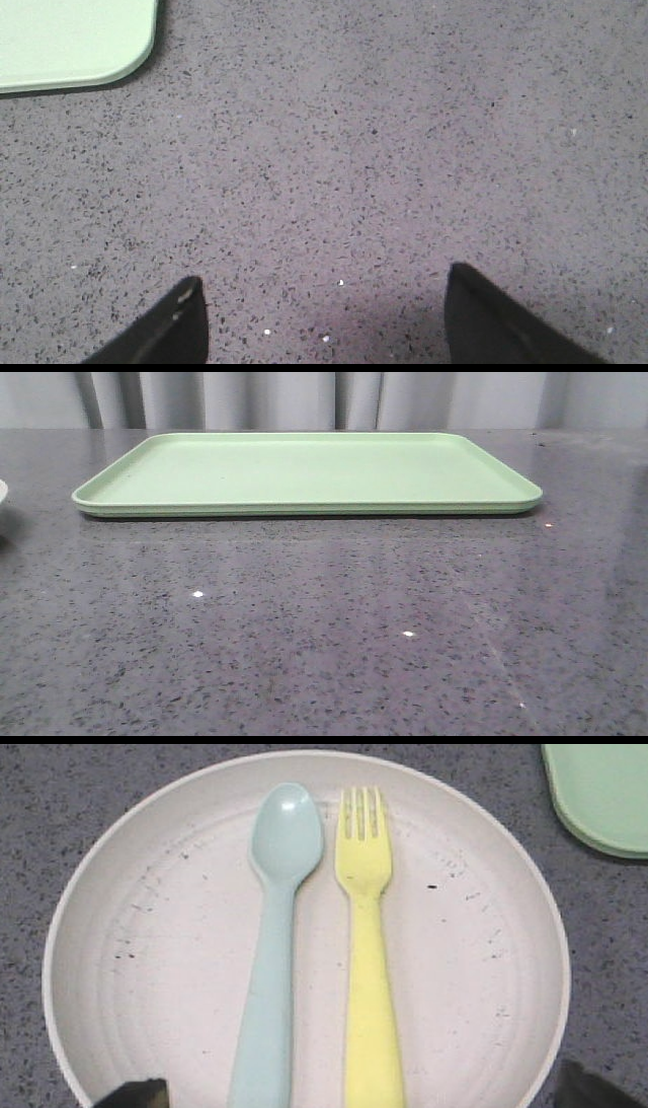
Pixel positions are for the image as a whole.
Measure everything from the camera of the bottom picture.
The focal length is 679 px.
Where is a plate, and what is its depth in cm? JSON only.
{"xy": [136, 951], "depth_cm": 28.0}
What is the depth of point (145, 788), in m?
0.327
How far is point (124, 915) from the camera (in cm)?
28.3
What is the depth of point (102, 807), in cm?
32.0
